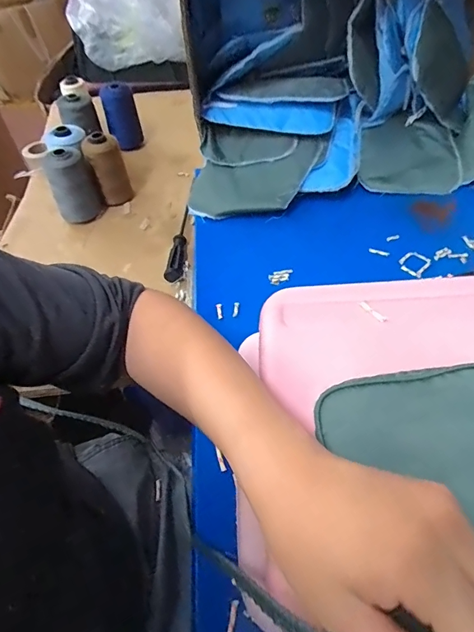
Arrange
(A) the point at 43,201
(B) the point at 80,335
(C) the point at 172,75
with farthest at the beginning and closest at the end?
1. (C) the point at 172,75
2. (A) the point at 43,201
3. (B) the point at 80,335

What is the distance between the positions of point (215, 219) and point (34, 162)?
15.96 inches

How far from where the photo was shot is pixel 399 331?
0.344 m

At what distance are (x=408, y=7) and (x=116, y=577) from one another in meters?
0.923

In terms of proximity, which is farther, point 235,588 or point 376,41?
point 376,41

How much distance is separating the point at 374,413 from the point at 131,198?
1.955 feet

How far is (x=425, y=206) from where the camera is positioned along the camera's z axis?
2.152ft

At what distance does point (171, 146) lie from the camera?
2.679 ft

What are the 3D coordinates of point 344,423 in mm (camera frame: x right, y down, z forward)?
(79, 79, 289)

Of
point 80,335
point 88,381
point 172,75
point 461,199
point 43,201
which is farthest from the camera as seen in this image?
point 172,75

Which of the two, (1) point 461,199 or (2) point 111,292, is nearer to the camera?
(2) point 111,292

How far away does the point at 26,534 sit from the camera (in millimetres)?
434

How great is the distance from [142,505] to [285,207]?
47.1cm

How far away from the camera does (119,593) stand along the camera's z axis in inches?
16.79

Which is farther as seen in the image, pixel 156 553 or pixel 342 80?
pixel 342 80

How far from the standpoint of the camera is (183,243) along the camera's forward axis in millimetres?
647

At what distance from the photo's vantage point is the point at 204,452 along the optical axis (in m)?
0.423

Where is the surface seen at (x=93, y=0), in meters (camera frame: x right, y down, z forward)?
(-0.365, -0.805, 1.013)

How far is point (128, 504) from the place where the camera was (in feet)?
1.573

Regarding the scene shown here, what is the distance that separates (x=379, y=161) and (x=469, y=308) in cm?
44.3

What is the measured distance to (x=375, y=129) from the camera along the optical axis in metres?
0.711

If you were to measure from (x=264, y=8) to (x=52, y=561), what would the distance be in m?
0.891

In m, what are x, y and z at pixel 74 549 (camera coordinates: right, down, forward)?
(-0.180, 0.260, 0.441)
